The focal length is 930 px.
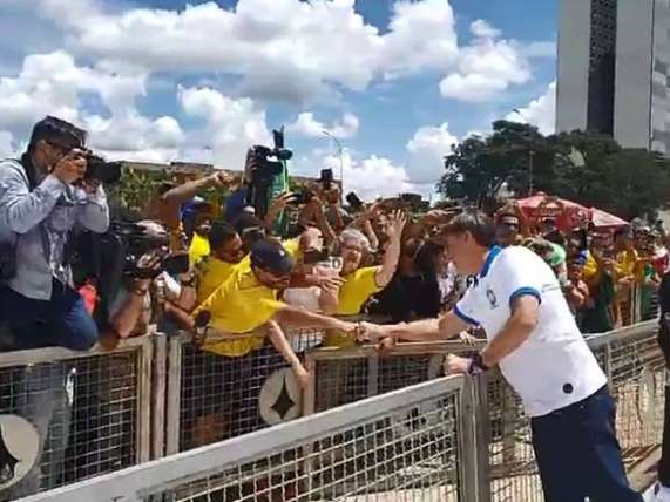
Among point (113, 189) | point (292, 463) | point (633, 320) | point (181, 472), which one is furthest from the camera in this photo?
point (633, 320)

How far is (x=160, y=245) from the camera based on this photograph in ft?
15.1

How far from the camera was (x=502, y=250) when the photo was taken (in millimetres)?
4131

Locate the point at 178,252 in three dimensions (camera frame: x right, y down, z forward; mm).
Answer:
(-830, 9, 4979)

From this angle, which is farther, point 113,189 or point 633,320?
point 633,320

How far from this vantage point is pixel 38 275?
441cm

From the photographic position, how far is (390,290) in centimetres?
668

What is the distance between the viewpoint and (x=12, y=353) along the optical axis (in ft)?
13.1

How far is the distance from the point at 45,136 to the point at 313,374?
205 cm

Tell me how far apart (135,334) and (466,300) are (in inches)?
64.2

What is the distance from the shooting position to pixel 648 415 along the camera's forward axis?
20.9 feet

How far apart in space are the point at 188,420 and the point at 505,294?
1826 millimetres

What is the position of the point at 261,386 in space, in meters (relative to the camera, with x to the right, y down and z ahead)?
(-0.41, 0.76, 5.22)

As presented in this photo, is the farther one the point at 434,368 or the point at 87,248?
the point at 434,368

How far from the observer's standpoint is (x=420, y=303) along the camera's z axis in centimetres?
674

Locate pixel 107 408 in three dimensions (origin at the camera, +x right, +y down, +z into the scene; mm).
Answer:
(-1077, 747, 4438)

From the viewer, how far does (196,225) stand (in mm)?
6741

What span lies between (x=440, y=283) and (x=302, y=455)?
4250 millimetres

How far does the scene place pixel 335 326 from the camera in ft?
16.9

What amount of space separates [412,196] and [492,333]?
145 inches

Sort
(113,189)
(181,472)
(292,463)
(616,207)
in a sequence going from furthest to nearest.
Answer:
(616,207)
(113,189)
(292,463)
(181,472)

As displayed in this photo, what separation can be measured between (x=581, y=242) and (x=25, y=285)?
8.18 meters
